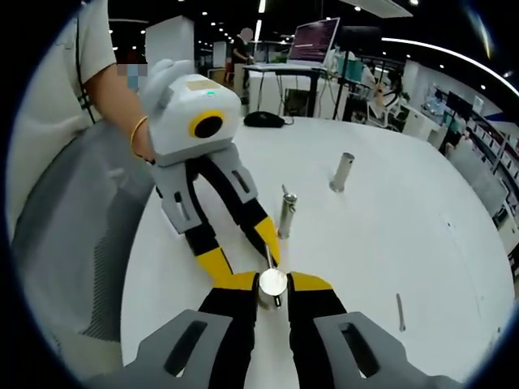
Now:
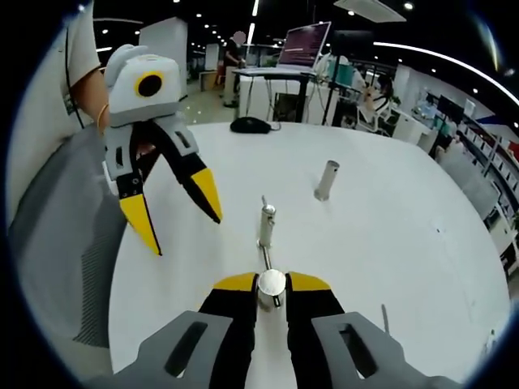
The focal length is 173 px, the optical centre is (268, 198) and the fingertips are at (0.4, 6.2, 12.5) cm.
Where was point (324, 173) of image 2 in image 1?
[340, 165]
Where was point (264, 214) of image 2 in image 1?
[286, 202]
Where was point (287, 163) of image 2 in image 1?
[302, 156]
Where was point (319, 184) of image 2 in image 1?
[335, 176]
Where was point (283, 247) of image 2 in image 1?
[299, 237]
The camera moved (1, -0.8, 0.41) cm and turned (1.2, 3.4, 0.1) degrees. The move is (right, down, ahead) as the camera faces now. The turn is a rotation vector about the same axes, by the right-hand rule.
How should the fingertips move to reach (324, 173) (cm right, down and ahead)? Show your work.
Same point in image 1: (340, 165)
Lens distortion: small
Without the rotation = (340, 165) rotated by (-1.2, -3.4, -0.1) degrees = (328, 169)
Shift in x = 328 - 324 = 4 px, too small to triangulate
Depth by eye: about 24.5 cm
Right of the camera: about 8.4 cm
Down from the camera: about -3.7 cm
From the fingertips = (right, down, depth) - fingertips = (8.4, -3.7, 24.5) - (0.4, 6.2, 12.5) = (8.0, -9.9, 12.0) cm
If I closed now, would that point be between the fingertips? no
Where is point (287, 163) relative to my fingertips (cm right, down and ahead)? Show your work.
Same point in image 1: (302, 156)
Lens distortion: small
Without the rotation = (302, 156) rotated by (-1.2, -3.4, -0.1) degrees = (291, 160)
Shift in x = 291 - 287 = 4 px, too small to triangulate
Depth by eye: about 34.0 cm
Right of the camera: about 3.9 cm
Down from the camera: about -7.0 cm
From the fingertips = (right, down, depth) - fingertips = (3.9, -7.0, 34.0) - (0.4, 6.2, 12.5) = (3.5, -13.2, 21.5) cm
If I closed now, would that point be between the fingertips? no
